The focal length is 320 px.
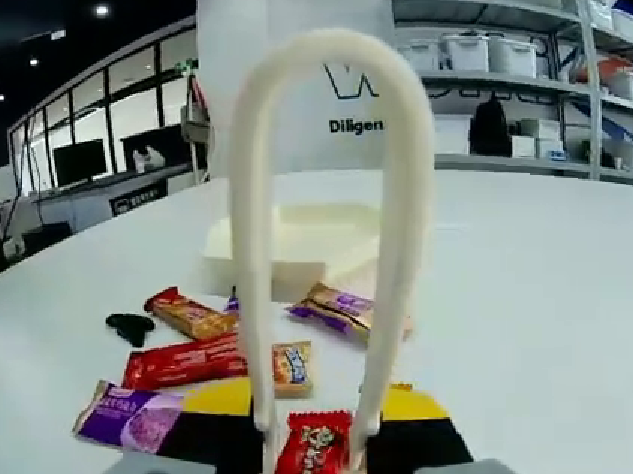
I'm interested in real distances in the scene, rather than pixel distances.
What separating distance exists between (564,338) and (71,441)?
317 mm

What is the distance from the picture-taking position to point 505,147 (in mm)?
1924

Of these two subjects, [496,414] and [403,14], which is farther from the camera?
[403,14]

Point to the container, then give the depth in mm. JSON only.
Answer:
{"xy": [291, 244], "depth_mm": 362}

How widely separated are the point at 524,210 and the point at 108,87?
4.658 m

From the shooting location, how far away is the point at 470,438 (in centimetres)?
11.2

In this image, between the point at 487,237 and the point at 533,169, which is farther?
the point at 533,169

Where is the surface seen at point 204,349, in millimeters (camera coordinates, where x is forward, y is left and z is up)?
(171, 67, -67)

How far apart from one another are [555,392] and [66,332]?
0.367 meters

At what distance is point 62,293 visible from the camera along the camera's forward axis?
0.278 m

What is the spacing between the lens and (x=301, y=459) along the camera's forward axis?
102 mm

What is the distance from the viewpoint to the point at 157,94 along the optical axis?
314.8 centimetres

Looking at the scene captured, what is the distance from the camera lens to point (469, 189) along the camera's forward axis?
635mm

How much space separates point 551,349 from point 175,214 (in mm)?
635

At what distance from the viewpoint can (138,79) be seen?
3.138 meters

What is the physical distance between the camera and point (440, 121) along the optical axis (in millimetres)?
1901

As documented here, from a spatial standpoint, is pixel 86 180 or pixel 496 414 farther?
pixel 86 180

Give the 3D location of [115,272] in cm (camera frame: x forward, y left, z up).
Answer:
(32.9, 24.6, -4.3)

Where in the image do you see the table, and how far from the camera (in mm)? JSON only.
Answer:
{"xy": [560, 359], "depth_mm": 145}
